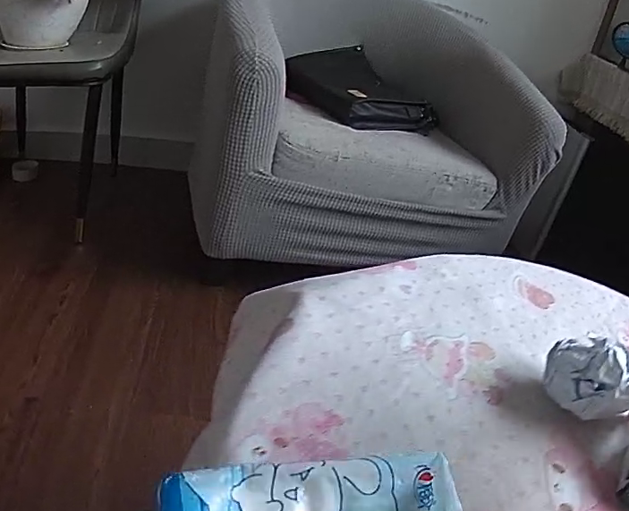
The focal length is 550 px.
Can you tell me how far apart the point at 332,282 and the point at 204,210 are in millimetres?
830

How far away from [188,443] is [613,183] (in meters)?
1.357

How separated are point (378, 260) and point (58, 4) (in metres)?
0.925

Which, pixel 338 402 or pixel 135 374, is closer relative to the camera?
pixel 338 402

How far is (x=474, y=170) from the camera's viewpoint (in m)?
1.120

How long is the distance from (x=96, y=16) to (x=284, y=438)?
4.555ft

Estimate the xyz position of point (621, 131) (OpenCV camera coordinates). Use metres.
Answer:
(0.821, -0.384, 1.319)

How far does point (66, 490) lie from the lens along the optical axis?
2.235ft

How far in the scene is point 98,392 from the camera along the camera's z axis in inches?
33.65

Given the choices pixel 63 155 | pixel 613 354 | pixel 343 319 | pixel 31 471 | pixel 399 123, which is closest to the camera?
pixel 613 354

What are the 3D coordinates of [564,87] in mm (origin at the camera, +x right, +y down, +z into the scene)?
(770, -570, 1568)

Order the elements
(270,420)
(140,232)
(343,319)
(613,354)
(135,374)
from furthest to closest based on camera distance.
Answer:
(140,232) → (135,374) → (343,319) → (613,354) → (270,420)

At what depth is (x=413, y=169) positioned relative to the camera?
3.467 feet

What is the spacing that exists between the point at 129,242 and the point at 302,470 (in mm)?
1229

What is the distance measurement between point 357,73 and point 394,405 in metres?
1.196

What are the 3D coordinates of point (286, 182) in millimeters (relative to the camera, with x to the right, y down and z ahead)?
(-50, -135, 1001)

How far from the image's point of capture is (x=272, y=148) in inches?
38.25

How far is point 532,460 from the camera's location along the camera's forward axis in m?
0.227

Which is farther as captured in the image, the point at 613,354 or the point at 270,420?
the point at 613,354

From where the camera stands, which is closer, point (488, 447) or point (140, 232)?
point (488, 447)

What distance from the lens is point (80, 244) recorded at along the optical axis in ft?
4.003

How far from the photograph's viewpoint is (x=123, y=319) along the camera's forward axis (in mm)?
1026

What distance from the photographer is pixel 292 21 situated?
1296mm
